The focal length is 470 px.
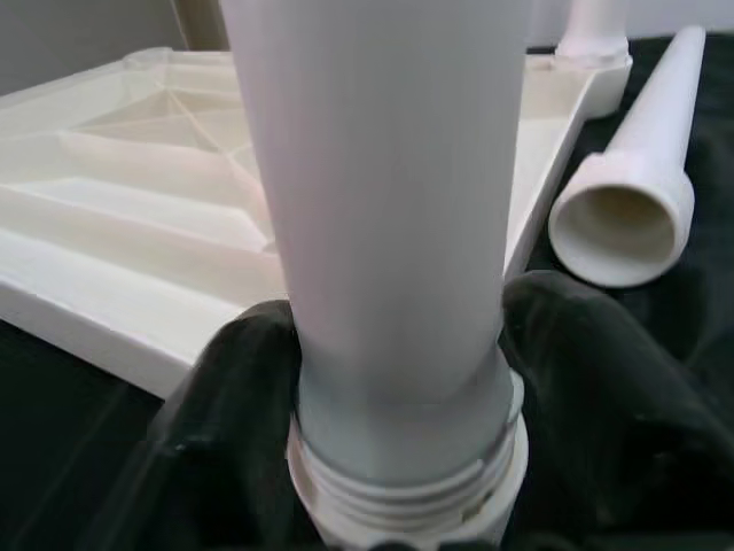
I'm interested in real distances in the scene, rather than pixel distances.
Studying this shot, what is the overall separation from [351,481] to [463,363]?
0.099 ft

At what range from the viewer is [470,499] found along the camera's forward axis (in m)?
0.080

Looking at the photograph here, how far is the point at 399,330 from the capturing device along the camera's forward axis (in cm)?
6.5

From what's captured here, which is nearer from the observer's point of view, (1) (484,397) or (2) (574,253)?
(1) (484,397)

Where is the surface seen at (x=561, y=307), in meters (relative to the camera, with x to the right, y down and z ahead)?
(0.031, 0.006, 0.075)

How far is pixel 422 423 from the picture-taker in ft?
0.242

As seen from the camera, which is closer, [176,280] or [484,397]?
[484,397]

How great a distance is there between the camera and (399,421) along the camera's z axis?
7.4cm

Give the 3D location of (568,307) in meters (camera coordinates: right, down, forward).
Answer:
(0.032, 0.006, 0.074)

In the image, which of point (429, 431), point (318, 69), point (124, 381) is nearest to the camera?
point (318, 69)

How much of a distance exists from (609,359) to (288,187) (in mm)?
49

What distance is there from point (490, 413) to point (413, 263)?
0.111 ft

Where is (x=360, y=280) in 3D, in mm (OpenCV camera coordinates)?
(-1, 1, 62)

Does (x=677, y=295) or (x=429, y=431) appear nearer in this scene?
(x=429, y=431)

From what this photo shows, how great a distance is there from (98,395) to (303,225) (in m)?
0.131

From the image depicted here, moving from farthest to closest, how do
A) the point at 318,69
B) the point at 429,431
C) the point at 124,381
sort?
the point at 124,381 → the point at 429,431 → the point at 318,69

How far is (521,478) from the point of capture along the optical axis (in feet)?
0.284

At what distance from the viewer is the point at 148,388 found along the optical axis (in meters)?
0.148

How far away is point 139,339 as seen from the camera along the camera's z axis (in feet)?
0.460

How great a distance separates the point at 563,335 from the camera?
0.235 ft

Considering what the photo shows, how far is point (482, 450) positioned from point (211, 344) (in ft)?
0.158

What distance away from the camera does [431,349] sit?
67 mm

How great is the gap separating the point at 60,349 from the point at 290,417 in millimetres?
138
